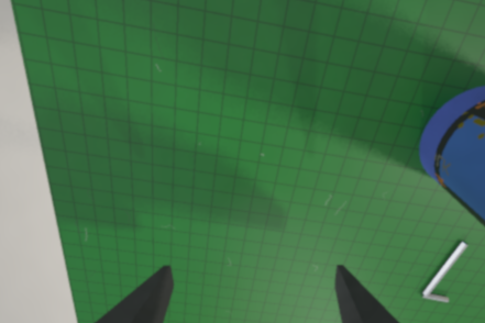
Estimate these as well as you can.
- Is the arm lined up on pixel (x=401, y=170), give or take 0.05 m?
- No.
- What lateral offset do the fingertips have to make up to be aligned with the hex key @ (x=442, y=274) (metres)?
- Right: 0.133 m.
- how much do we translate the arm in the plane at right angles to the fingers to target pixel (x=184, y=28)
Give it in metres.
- Left: 0.031 m and up: 0.129 m.
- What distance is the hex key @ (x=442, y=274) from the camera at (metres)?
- Approx. 0.187 m.
